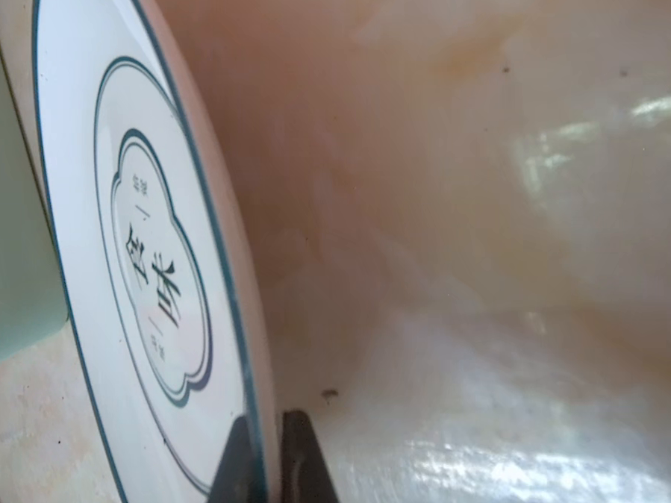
The white plate @ x=134, y=231 appears at a camera distance of 0.150 m.
In this image, the depth of point x=344, y=153 is roughly 0.117 m.
The range from the camera to point x=463, y=340 is 0.114 m.
The estimated distance from point x=363, y=13 to the white plate @ x=134, y=231 is 0.093 m.
The photo places point x=528, y=302 at a depth of 0.103 m.
